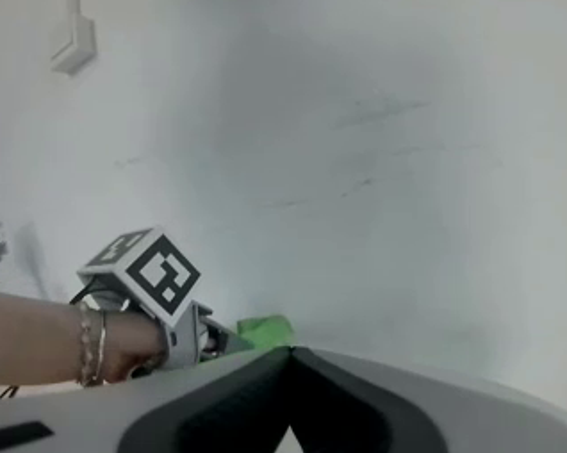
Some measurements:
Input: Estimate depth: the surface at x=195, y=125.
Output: 39 cm.
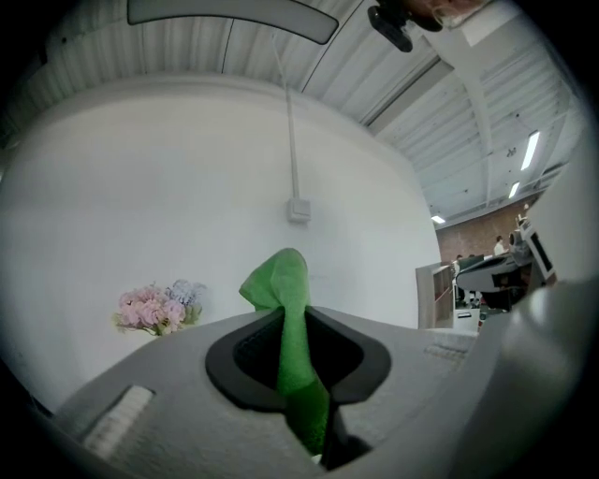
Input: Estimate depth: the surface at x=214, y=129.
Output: 52 cm.
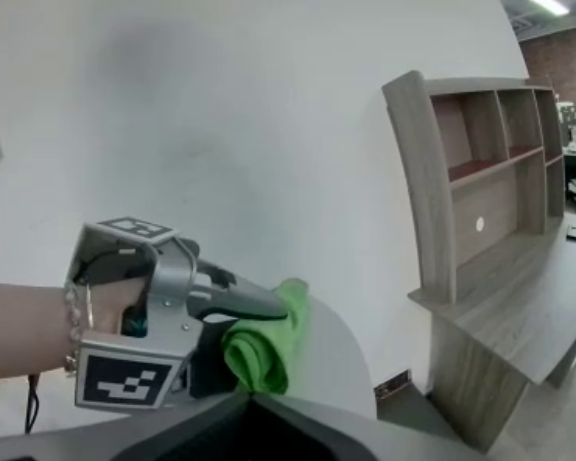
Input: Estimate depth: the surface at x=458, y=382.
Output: 67 cm.
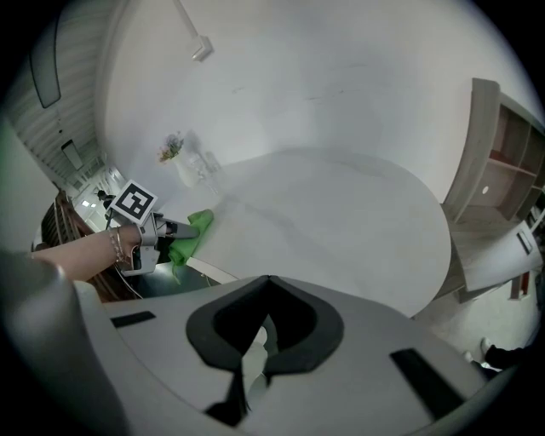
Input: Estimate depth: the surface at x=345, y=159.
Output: 32 cm.
